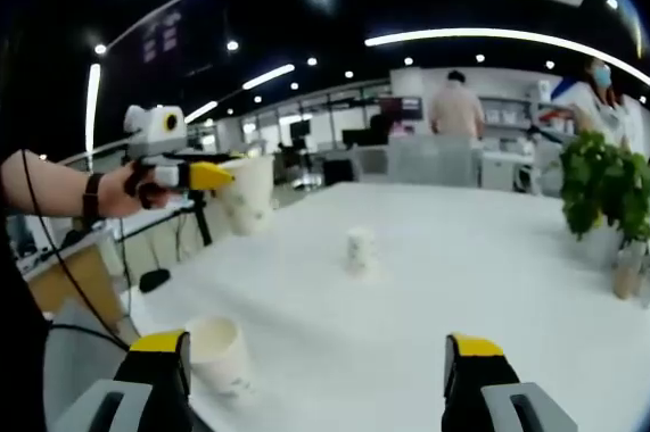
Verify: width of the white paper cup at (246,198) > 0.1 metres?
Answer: Nope
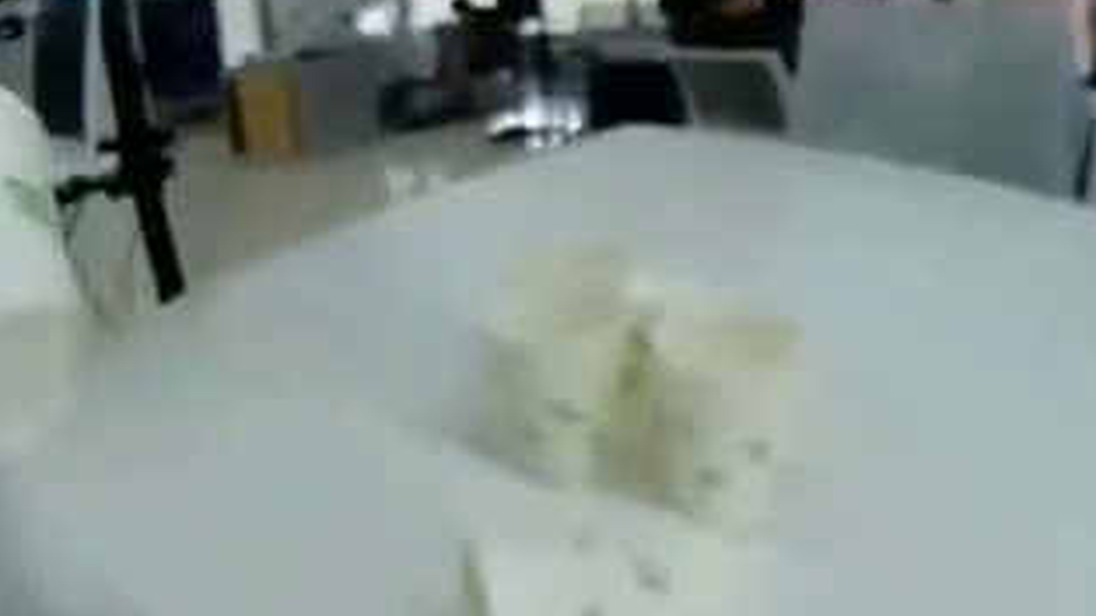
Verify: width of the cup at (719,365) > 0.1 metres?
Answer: Nope
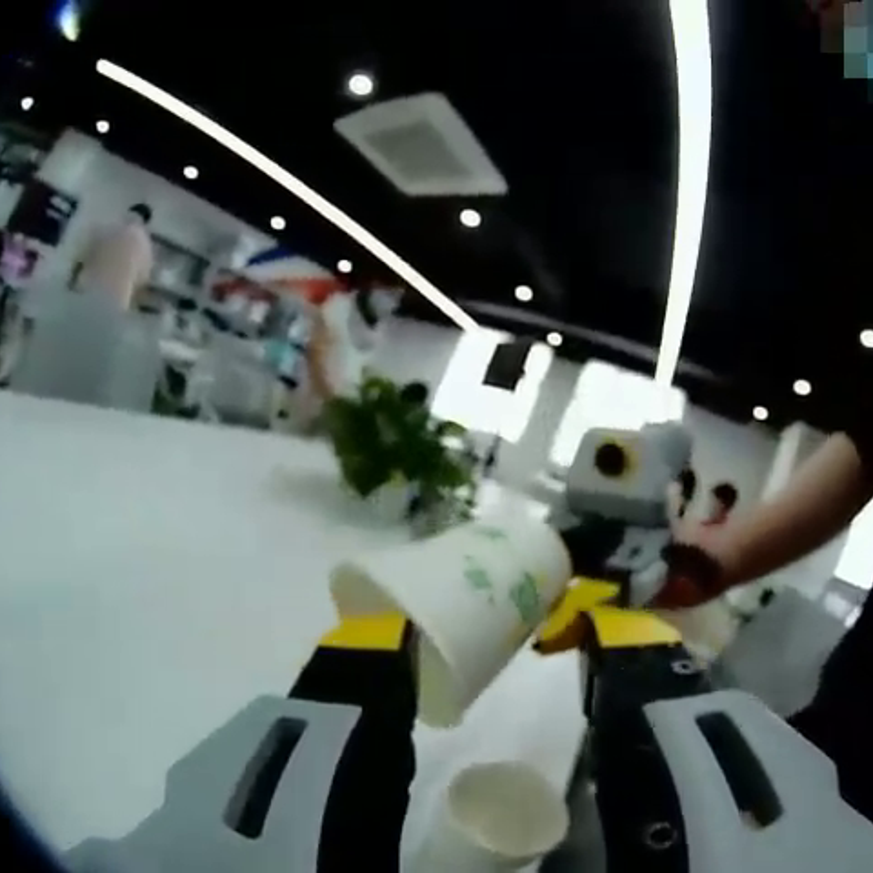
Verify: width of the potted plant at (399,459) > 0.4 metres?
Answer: Nope
